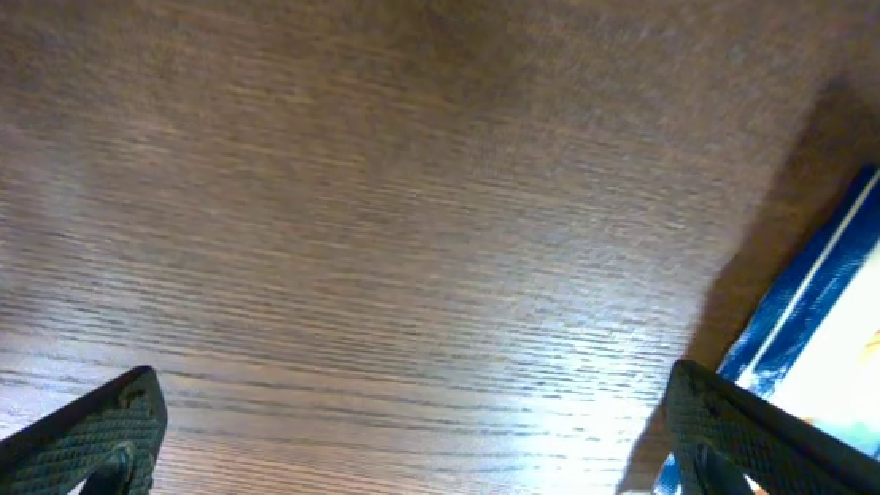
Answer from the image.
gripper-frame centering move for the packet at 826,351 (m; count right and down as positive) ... +0.121, +0.031
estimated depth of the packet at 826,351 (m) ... 0.150
